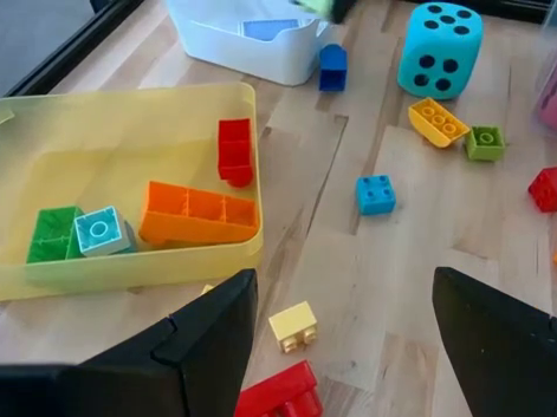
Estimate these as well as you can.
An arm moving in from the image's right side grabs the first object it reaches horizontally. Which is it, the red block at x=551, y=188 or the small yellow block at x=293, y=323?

the red block

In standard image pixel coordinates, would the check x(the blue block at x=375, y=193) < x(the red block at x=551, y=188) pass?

yes

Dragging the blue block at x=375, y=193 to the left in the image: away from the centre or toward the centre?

toward the centre

